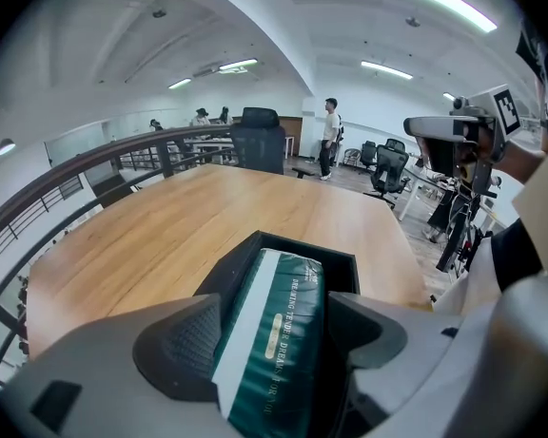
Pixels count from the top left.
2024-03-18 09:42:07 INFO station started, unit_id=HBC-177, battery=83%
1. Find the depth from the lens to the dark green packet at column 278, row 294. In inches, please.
About 4.2 in
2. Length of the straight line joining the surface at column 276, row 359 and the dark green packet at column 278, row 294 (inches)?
About 1.9 in
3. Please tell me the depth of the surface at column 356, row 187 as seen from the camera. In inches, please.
About 118.3 in
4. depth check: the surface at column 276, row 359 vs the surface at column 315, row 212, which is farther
The surface at column 315, row 212
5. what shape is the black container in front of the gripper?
it's a rectangular box with an open top.
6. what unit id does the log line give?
HBC-177
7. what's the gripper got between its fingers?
a green and white packet
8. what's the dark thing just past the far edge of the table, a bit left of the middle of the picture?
it's a black office chair.
